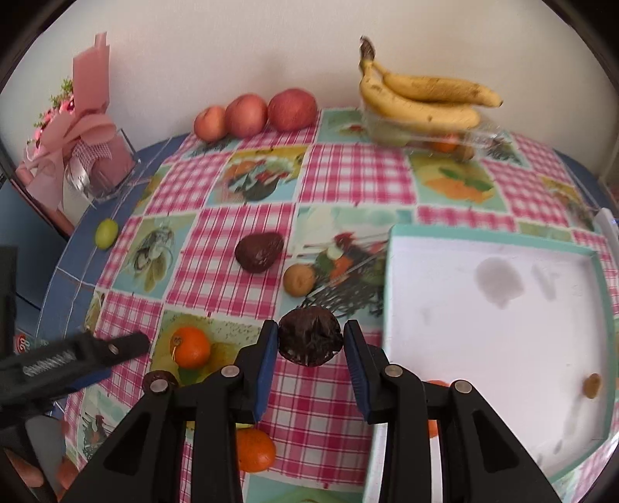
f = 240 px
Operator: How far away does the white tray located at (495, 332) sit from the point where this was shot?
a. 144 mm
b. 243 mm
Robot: a. 144 mm
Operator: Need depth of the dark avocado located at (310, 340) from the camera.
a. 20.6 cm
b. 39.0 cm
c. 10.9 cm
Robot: c. 10.9 cm
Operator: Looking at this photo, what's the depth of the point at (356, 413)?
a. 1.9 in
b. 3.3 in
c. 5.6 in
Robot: c. 5.6 in
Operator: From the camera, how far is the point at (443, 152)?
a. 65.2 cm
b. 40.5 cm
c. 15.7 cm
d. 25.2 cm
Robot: d. 25.2 cm
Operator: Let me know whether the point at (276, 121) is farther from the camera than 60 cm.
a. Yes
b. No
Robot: b. No
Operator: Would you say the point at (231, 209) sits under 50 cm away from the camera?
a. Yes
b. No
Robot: a. Yes
